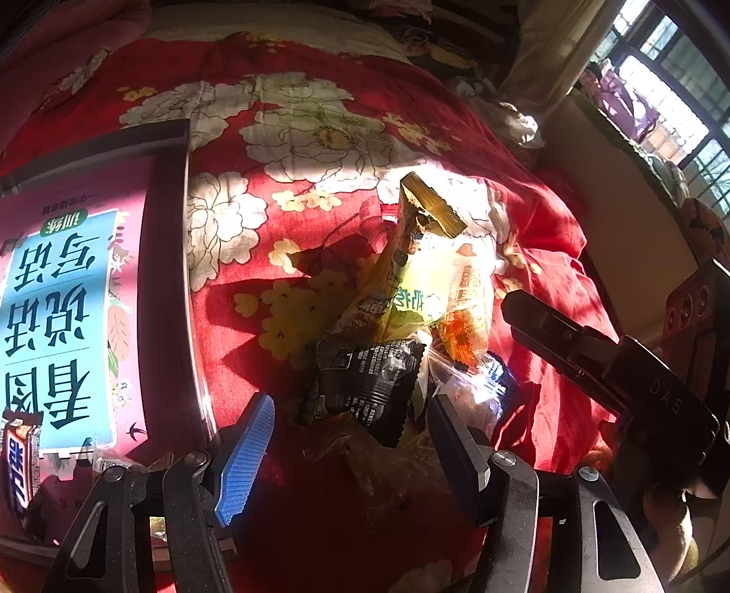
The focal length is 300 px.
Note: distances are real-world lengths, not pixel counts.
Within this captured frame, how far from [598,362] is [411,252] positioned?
0.102 meters

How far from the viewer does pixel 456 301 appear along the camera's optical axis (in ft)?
0.554

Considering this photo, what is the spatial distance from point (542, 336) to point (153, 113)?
0.402 m

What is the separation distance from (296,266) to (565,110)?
5.810 ft

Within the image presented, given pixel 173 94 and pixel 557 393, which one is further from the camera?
pixel 173 94

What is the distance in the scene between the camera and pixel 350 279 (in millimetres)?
195

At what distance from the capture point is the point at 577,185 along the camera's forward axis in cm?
123.2

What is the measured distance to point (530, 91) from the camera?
1170mm

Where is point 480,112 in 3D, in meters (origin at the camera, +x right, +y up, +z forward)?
(0.519, 0.832, 1.109)

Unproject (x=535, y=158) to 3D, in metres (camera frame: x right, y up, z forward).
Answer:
(0.841, 0.695, 1.219)

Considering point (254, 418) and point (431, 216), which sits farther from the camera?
point (431, 216)

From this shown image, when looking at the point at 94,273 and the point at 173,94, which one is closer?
the point at 94,273

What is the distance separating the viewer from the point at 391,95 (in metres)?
0.398

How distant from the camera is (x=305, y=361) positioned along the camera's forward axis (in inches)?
6.54

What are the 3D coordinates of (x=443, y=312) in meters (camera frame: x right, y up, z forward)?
(0.042, -0.008, 0.161)

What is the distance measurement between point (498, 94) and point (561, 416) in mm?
1608

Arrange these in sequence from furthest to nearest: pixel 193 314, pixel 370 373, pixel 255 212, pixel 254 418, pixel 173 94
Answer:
pixel 173 94, pixel 255 212, pixel 193 314, pixel 370 373, pixel 254 418

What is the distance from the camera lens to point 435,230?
145mm

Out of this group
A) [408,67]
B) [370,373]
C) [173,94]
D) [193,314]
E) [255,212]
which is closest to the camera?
[370,373]

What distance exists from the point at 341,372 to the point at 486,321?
0.317 feet

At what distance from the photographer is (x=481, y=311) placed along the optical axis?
17.3 cm

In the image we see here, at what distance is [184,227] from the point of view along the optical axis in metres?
0.146

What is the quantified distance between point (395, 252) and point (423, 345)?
49mm
